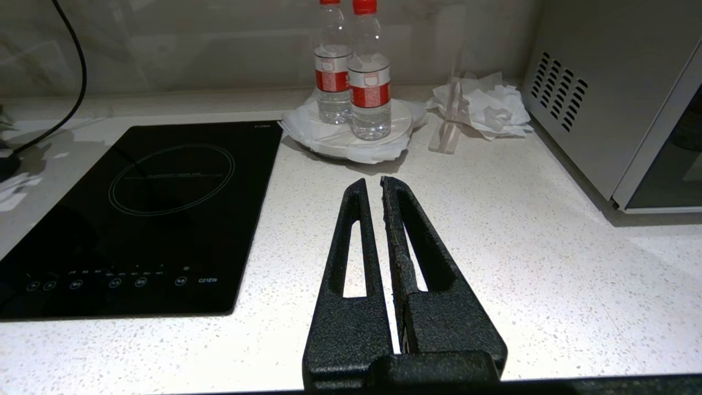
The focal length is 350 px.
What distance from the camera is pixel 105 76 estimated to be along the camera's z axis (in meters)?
0.679

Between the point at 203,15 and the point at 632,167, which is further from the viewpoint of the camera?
the point at 203,15

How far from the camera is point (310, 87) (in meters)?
0.694

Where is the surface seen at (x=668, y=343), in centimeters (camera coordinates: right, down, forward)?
(29.2, 13.4, 32.3)

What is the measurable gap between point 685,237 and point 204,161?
2.191 ft

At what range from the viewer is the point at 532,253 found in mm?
409

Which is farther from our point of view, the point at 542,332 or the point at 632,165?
the point at 632,165

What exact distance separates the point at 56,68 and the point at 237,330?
67.5 cm

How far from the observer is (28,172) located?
22.37 inches

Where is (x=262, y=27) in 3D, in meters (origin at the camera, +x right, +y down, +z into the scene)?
(-0.162, -0.304, 0.628)

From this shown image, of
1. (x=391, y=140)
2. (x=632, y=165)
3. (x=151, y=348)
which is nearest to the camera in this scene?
(x=151, y=348)

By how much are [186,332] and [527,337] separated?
0.329 metres

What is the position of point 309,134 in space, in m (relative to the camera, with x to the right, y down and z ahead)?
(-0.071, -0.102, 0.569)

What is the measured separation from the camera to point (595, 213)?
45.9cm

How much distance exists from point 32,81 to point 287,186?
0.596 meters

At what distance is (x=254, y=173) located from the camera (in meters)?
0.542

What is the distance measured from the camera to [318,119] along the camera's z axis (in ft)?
2.000

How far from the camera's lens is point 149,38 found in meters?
0.637

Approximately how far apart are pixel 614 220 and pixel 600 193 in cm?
5.4

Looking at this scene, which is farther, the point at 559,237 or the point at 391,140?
the point at 391,140

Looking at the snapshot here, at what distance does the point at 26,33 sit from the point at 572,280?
947 mm

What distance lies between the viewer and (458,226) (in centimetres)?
44.4

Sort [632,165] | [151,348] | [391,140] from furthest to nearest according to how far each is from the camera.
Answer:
1. [391,140]
2. [632,165]
3. [151,348]
